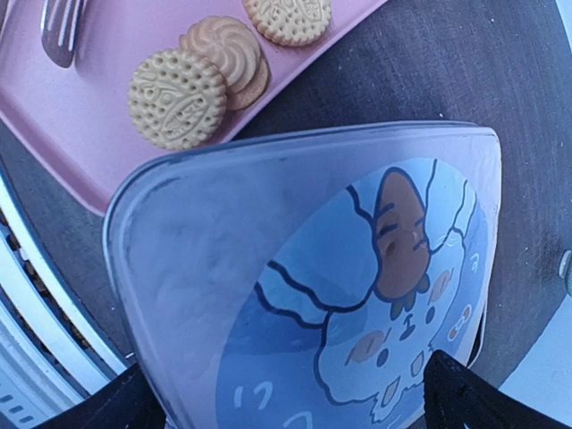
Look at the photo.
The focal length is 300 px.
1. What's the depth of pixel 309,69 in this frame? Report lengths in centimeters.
Close to 16.3 cm.
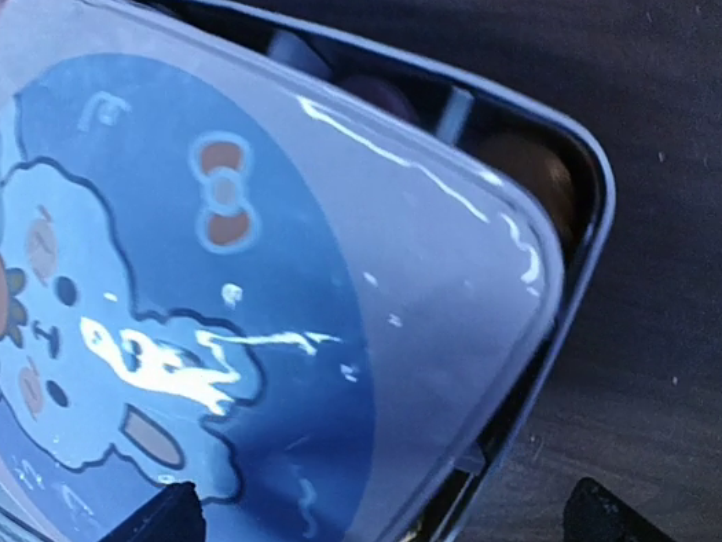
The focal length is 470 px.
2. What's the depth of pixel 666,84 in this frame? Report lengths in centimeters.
Close to 13.7 cm.
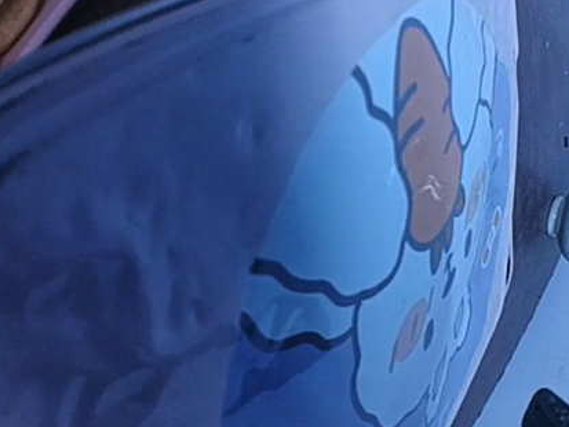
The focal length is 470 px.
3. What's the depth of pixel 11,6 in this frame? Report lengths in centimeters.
Close to 8.9 cm.
